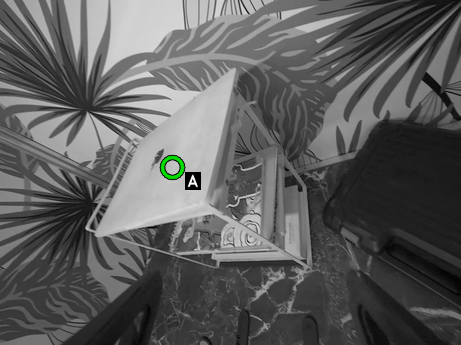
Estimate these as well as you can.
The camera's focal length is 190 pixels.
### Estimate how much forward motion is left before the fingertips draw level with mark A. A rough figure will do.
180 millimetres

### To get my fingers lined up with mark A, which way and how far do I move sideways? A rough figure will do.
Left 114 millimetres

